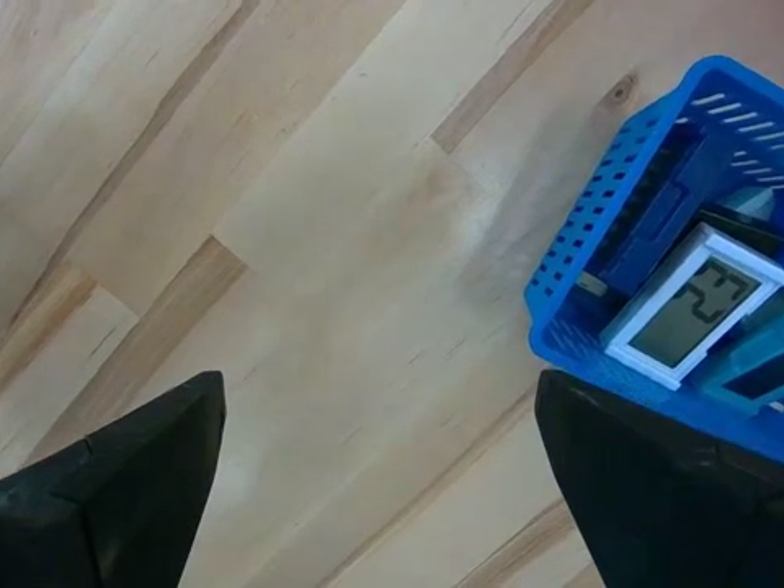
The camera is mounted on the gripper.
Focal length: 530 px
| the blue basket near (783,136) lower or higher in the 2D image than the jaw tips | Higher. |
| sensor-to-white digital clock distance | 0.203 meters. |
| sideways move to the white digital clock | 0.136 meters to the right. |
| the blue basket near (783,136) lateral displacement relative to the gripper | 0.147 meters to the right. |
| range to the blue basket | 0.185 meters. |
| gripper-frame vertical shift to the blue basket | 0.047 meters up. |
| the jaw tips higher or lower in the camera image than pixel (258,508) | Higher. |
